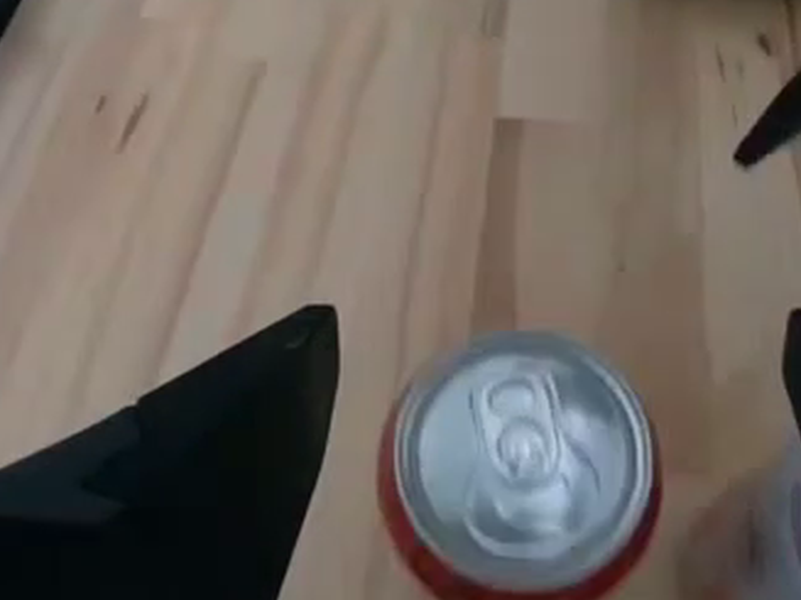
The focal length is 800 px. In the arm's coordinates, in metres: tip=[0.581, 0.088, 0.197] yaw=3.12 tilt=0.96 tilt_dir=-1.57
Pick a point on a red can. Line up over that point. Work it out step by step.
Red can: at (518, 451)
Where the gripper would land: (557, 491)
Gap right in the image ≈ -0.008 m
Gap up in the image ≈ 0.008 m
Image right, in the arm's axes = (cos(yaw), sin(yaw)) = (cos(3.12), sin(3.12)) = (-1.000, 0.022)
Image up, in the arm's axes = (-sin(yaw), cos(yaw)) = (-0.022, -1.000)
Move = gap right * image right + gap up * image up = -0.008 * (-1.000, 0.022) + 0.008 * (-0.022, -1.000) = (0.008, -0.008) m
Target = tip + move = (0.581, 0.088) + (0.008, -0.008) = (0.589, 0.080) m
Length of the move = sqrt(0.008^2 + (-0.008)^2) = 0.011 m
Lined up before moving (within 0.02 m)? 0.011 < 0.02, so yes
